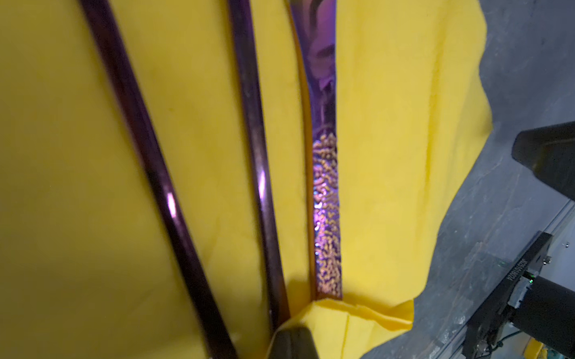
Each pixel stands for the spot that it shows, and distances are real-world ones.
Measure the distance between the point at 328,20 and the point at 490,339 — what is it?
368 mm

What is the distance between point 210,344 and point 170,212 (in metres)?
0.043

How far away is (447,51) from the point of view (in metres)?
0.100

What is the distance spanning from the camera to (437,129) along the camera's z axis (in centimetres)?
11.0

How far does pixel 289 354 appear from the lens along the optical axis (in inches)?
3.04

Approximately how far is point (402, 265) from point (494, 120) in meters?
0.100

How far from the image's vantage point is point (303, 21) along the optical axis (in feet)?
0.224

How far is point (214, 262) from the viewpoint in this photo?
0.240 ft

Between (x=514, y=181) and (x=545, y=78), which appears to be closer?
(x=545, y=78)

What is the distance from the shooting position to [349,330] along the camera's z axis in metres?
0.109

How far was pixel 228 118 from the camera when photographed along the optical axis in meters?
0.065

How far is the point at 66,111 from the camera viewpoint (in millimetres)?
47

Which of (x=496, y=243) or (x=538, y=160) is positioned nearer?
(x=538, y=160)

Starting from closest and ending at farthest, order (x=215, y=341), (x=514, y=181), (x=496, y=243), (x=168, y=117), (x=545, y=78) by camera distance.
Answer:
(x=168, y=117) < (x=215, y=341) < (x=545, y=78) < (x=514, y=181) < (x=496, y=243)

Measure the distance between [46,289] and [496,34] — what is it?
18.8cm

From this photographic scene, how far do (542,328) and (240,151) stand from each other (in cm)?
37.7

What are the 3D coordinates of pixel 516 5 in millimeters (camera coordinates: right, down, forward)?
(113, -80, 137)

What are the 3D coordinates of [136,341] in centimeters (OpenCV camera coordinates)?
(-3.7, 3.8, 6.6)

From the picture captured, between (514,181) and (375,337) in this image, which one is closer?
(375,337)

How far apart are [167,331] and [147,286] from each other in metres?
0.015

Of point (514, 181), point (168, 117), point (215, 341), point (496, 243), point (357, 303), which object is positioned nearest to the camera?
point (168, 117)

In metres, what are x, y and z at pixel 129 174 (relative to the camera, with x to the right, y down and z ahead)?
(-0.032, -0.001, 0.055)

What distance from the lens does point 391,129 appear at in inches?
3.83
